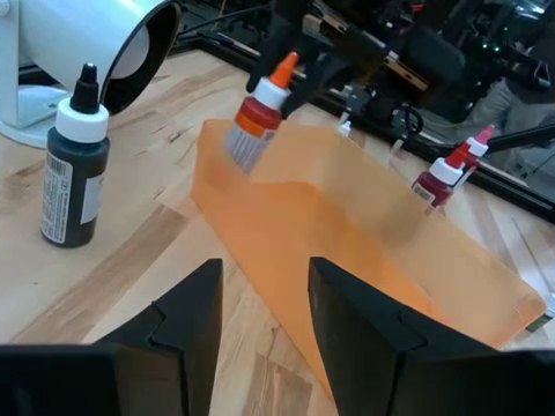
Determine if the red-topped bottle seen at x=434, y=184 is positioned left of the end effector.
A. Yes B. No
B
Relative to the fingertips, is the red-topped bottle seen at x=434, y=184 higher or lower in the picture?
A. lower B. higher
B
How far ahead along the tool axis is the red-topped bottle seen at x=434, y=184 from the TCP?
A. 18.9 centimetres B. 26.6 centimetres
B
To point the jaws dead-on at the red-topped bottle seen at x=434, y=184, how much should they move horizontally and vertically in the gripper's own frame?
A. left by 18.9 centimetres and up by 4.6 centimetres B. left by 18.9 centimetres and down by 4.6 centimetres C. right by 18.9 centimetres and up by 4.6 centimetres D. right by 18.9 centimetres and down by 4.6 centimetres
D
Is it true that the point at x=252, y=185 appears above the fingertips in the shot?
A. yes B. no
A
